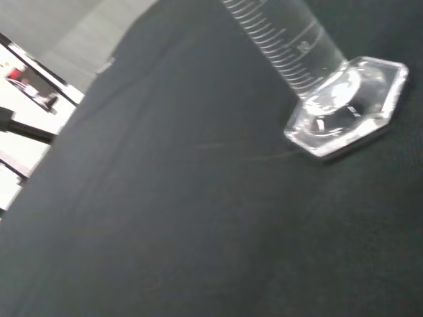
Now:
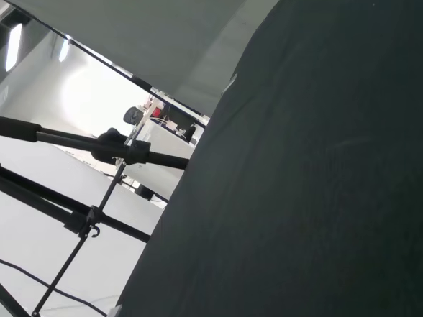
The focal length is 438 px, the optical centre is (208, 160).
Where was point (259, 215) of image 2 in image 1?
[127, 197]
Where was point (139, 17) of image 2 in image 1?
out of view
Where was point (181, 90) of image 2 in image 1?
[48, 55]
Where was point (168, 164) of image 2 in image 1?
[31, 136]
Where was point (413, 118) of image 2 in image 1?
[254, 135]
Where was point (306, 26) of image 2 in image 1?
[184, 31]
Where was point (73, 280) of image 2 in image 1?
out of view
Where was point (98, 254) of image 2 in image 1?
out of view
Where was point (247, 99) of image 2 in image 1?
[122, 86]
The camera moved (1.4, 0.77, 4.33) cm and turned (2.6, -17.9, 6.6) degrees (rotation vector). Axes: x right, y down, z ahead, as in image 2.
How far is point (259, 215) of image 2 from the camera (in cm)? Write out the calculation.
In image 1: (127, 197)
Lens distortion: small
With the camera's turn undone = (127, 197) rotated by (-2.6, 17.9, -6.6) degrees = (271, 218)
Disparity in x = 271 - 259 = 12 px
Pixels from centre = 271 - 208 = 63 px
Depth = (focal length * move right - pixels from centre * move ahead) / disparity = (438 * 1.4 - 63 * 4.33) / 12 = (613.2 - 272.79) / 12 = 340.41 / 12 = 28.4 cm
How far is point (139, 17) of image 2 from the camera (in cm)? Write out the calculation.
In image 1: out of view, so can't triangulate
Depth by eye ≈ 197.4 cm
